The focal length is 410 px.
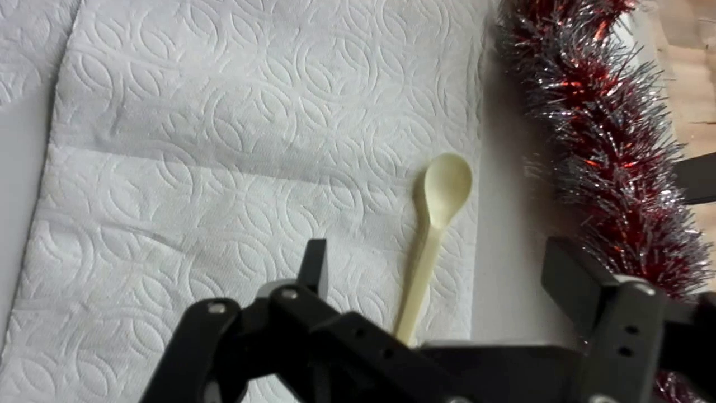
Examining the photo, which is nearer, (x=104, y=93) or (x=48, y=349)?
(x=48, y=349)

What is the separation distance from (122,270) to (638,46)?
1.418 ft

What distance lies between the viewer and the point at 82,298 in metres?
0.236

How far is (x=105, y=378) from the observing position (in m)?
0.234

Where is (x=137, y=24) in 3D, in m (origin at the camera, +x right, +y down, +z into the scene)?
(-0.144, -0.116, 0.264)

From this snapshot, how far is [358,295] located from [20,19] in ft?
0.884

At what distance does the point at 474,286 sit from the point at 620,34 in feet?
0.807

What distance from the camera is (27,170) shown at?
239mm

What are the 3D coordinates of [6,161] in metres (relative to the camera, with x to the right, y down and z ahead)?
(-0.205, -0.025, 0.237)

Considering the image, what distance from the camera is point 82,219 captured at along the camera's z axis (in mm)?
242

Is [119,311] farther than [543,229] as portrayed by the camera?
No

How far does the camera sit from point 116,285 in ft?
0.791

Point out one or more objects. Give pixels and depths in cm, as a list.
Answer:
- tinsel (604, 128): 30.2 cm
- paper towel (251, 196): 26.8 cm

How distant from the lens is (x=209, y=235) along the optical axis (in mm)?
258

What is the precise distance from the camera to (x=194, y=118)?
0.265 meters

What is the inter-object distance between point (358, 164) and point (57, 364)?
0.700 ft

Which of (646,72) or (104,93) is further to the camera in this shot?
(646,72)

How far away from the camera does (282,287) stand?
0.118 metres
